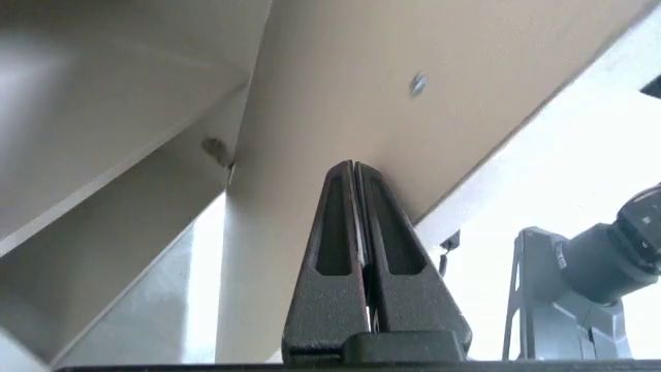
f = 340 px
[INFO] camera-nearest of the point at (188, 212) and the point at (52, 260): The point at (52, 260)
[INFO] spatial distance the point at (177, 257) to the point at (251, 78): 39.0 cm
[INFO] nearer the camera, the point at (228, 59) or the point at (64, 200): The point at (64, 200)
[INFO] point-to-point distance the point at (64, 200)–the point at (52, 260): 25.9 cm
[INFO] depth of the point at (40, 138): 28.9 cm
[INFO] 3D dist the point at (40, 138) to the point at (228, 59): 24.7 cm
[INFO] the point at (251, 78) distance from viewpoint: 46.7 cm
[INFO] distance camera to the point at (177, 257): 65.2 cm
